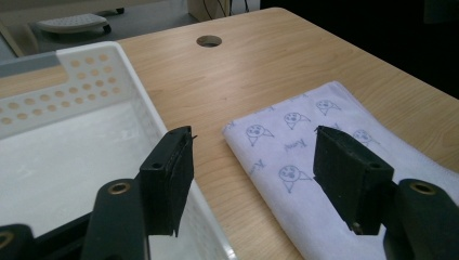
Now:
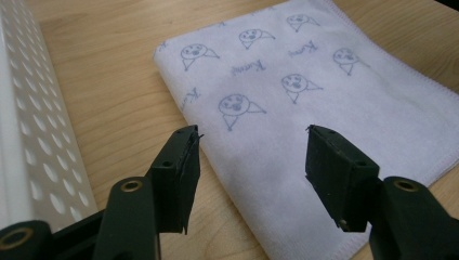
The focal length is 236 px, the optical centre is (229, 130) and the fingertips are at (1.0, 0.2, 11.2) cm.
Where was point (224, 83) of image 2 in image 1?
[280, 157]
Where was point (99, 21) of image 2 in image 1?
[172, 96]
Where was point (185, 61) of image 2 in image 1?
[251, 138]
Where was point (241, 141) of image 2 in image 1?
[298, 200]
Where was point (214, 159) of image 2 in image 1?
[278, 212]
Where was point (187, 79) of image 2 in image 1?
[254, 153]
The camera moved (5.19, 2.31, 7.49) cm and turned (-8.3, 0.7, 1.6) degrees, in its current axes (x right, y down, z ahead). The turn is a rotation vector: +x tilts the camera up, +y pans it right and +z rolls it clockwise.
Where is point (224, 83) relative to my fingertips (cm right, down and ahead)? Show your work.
In image 1: (280, 157)
Lens distortion: small
Without the rotation = (280, 157) rotated by (8.3, -0.7, -1.6) degrees = (277, 121)
Parallax in x = 277 - 224 = 53 px
Pixels from centre = 277 - 229 = 48 px
Depth = (focal length * move right - pixels from centre * move ahead) / parallax = (236 * 5.19 - 48 * 7.49) / 53 = (1224.84 - 359.52) / 53 = 865.32 / 53 = 16.3 cm
Right of the camera = (x - centre x) * depth / focal length = (224 - 229) * 16.3 / 236 = -0.3 cm
Down from the camera = (y - centre y) * depth / focal length = (83 - 130) * 16.3 / 236 = -3.2 cm
Offset = (right, down, depth) - fingertips = (-0.3, -3.2, 16.3) - (1.0, 0.2, 11.2) = (-1.3, -3.4, 5.1) cm
Between the fingers? no
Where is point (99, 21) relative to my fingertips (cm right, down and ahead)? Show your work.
In image 1: (172, 96)
Lens distortion: small
Without the rotation = (172, 96) rotated by (8.3, -0.7, -1.6) degrees = (166, 62)
Parallax in x = 166 - 99 = 67 px
Pixels from centre = 166 - 229 = -63 px
Depth = (focal length * move right - pixels from centre * move ahead) / parallax = (236 * 5.19 - (-63) * 7.49) / 67 = (1224.84 - (-471.87)) / 67 = 1696.71 / 67 = 25.3 cm
Right of the camera: about -14.2 cm
Down from the camera: about -11.8 cm
Offset = (right, down, depth) - fingertips = (-14.2, -11.8, 25.3) - (1.0, 0.2, 11.2) = (-15.2, -12.0, 14.1) cm
Between the fingers? no
